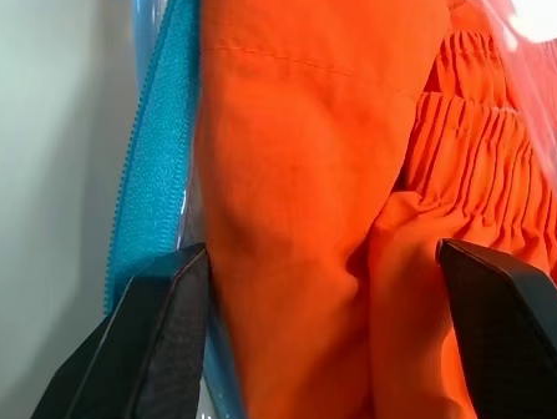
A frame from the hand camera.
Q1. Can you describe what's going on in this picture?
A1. This is a close-up of bright orange fabric, with gathered, elastic-looking ruffles on the right side. A blue woven strip runs along its left edge beside a plain pale grey surface, and some sheer pink material shows at the top right. Two black gripper fingers reach in from the bottom corners.

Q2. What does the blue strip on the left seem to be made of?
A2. Woven fabric

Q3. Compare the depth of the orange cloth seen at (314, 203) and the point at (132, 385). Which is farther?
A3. the orange cloth seen at (314, 203)

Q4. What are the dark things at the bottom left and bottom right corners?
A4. Black gripper fingers

